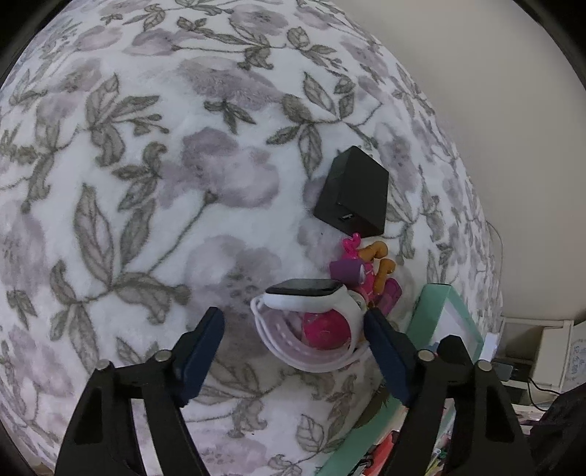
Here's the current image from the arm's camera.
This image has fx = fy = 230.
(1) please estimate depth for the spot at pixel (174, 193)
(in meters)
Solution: 0.111 m
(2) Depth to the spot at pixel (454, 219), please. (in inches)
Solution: 9.5 in
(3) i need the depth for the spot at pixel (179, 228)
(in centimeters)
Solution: 11.2 cm
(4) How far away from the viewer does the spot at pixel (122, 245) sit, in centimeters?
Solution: 9.7 cm
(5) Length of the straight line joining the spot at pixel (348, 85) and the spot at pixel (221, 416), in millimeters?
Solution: 294 mm
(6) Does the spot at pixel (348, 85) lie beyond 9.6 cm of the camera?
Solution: yes
